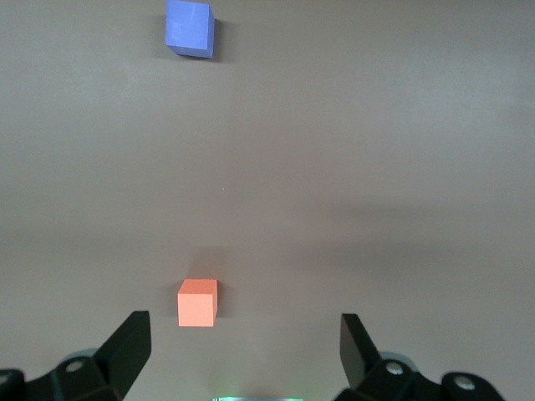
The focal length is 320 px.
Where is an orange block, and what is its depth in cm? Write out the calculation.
Pixel: (197, 294)
Opposite edges: (197, 279), (197, 326)
Span in pixels = 326 − 279 = 47 px
Physical span ≈ 8.2 cm
Depth = focal length × physical span / span in pixels = 320 × 8.2 / 47 = 55.8 cm
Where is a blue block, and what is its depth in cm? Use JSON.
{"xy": [190, 22], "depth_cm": 45.5}
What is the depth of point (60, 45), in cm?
50.8
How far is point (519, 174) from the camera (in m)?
0.587
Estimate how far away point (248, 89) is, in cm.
53.5
